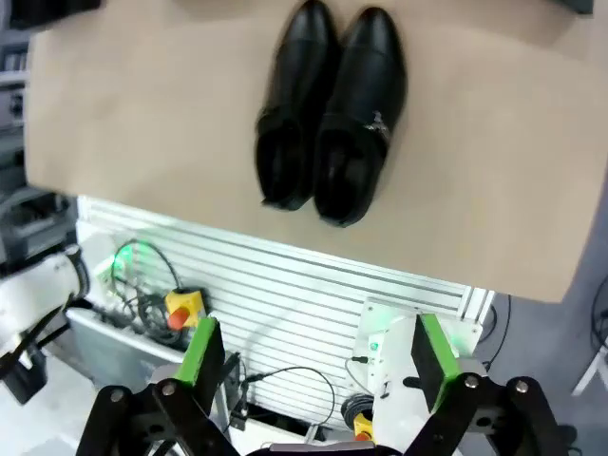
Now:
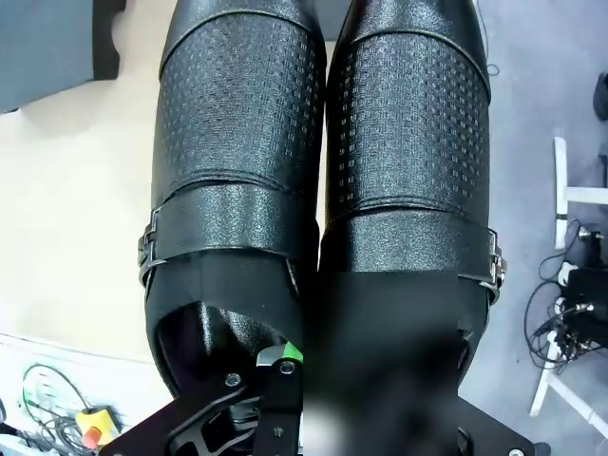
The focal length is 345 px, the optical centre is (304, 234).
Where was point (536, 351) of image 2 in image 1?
[597, 332]
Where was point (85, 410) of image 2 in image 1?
[176, 290]
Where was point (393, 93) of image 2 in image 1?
out of view
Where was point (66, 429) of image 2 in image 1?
[148, 308]
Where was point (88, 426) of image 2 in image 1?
[177, 306]
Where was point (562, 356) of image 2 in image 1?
out of view
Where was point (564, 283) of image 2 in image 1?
out of view
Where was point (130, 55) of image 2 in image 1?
out of view
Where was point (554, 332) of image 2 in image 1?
out of view
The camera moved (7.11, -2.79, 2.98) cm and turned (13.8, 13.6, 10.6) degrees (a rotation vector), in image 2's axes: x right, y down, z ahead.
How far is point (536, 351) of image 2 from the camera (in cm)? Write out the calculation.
Match in image 1: (597, 332)
Lens distortion: too large to triangulate
Estimated depth ~ 130.1 cm
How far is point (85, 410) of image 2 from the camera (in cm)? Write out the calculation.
Match in image 1: (176, 290)
Lens distortion: too large to triangulate
Estimated depth ~ 59.9 cm
